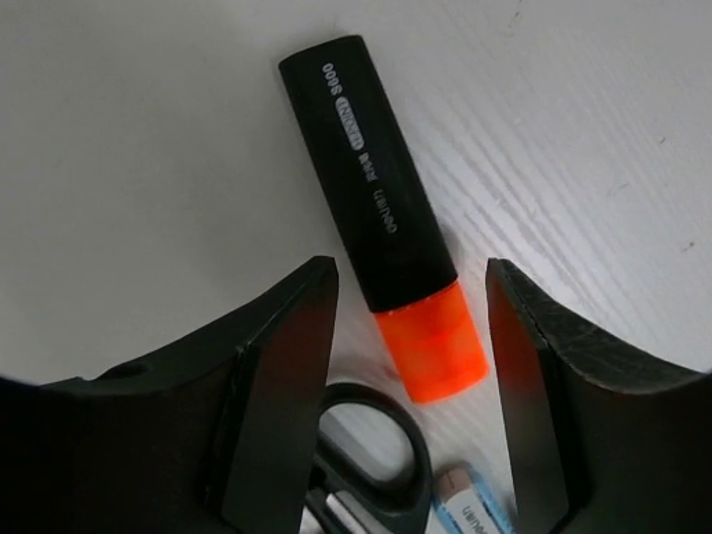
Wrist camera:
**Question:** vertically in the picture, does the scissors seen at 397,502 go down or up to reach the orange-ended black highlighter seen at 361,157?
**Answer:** Up

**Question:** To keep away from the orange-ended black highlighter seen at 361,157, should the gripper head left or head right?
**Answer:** Right

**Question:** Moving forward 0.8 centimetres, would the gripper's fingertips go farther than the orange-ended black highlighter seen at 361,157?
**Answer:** No

